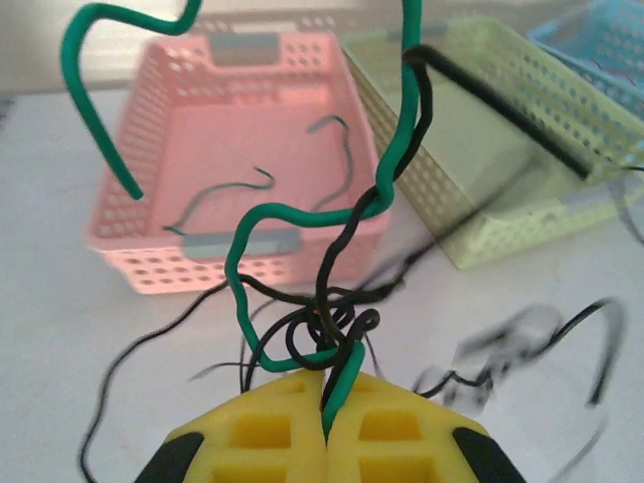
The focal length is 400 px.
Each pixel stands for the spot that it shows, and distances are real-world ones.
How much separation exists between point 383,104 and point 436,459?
1.177 feet

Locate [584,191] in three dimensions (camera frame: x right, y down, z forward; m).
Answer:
(0.200, -0.038, 0.300)

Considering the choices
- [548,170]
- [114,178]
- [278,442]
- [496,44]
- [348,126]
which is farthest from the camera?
[496,44]

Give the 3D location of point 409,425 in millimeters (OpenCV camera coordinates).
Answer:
(16, 33, 71)

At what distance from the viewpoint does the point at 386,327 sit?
0.316 metres

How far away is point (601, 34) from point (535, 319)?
469 millimetres

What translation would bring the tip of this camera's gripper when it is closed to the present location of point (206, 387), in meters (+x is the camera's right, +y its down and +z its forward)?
(-0.085, 0.071, 0.191)

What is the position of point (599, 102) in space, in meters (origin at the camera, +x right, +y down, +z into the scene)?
(0.271, -0.136, 0.384)

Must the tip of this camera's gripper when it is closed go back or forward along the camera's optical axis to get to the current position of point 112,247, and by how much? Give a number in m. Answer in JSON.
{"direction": "forward", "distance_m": 0.163}

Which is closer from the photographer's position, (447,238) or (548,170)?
(447,238)

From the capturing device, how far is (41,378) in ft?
0.932

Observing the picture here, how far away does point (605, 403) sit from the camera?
284mm

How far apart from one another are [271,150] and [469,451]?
40.9 cm

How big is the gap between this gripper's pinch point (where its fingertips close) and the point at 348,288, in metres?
0.248

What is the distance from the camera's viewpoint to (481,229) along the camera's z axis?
29.8 centimetres

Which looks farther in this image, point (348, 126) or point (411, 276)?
point (348, 126)

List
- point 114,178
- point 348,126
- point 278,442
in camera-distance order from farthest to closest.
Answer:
1. point 348,126
2. point 114,178
3. point 278,442

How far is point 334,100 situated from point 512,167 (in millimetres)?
214

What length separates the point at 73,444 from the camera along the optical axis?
0.850 ft

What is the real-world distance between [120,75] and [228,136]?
0.701 feet

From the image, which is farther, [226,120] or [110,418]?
[226,120]

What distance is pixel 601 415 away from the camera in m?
0.279

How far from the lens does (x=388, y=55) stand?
468 millimetres

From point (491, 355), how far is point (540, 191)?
0.661ft

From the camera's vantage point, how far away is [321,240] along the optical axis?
10.89 inches

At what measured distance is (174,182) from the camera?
15.88 inches

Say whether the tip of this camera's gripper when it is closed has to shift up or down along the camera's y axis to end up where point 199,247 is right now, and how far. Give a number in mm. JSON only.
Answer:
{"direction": "up", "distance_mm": 31}
